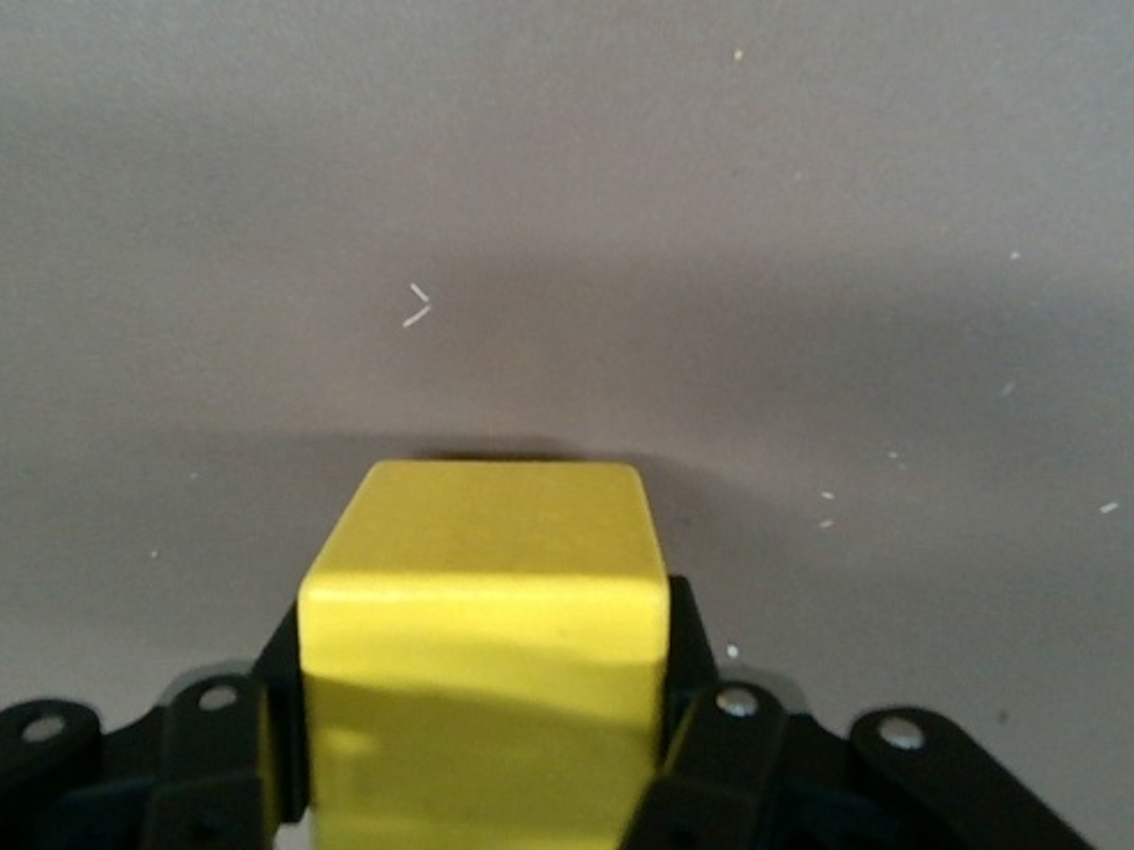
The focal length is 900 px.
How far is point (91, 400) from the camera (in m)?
0.18
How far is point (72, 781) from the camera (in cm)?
10.5
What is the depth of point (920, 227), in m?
0.17
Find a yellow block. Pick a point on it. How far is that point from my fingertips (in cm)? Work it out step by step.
Where the fingertips would meet: at (506, 624), depth: about 16.4 cm
Yellow block: at (483, 597), depth: about 11.8 cm
Ahead = object depth - fingertip depth = 11.8 - 16.4 = -4.6 cm
Right of the fingertips: about 0.0 cm
Down from the fingertips: about -2.0 cm
Total distance = sqrt(ahead^2 + right^2 + down^2) = sqrt((-4.6)^2 + 0.0^2 + (-2.0)^2) = 5.0 cm
